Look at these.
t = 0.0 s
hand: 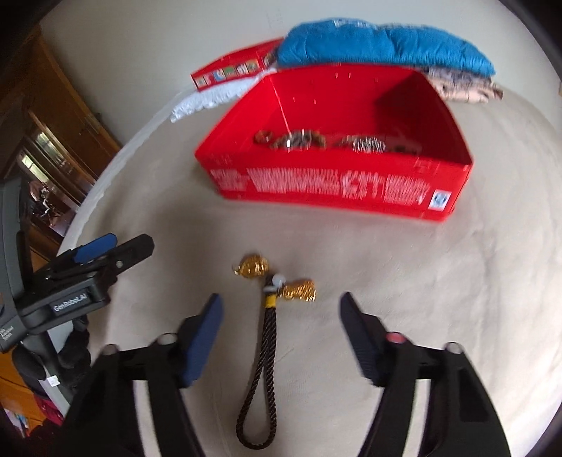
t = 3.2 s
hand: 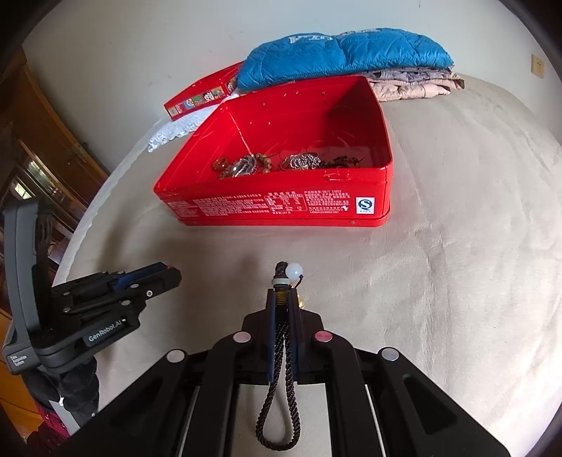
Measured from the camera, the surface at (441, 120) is 23.2cm away.
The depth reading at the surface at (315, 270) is 17.8cm.
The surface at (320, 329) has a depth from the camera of 8.0cm.
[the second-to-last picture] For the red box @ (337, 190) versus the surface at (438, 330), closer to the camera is the surface at (438, 330).
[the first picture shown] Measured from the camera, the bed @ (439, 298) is 12.1cm away.
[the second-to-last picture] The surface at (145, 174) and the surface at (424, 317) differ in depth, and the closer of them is the surface at (424, 317).
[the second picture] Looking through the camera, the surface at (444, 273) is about 13.8cm away.
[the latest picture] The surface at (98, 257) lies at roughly 31.5cm from the camera.
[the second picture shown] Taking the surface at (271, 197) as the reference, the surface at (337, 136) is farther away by 9.1cm.
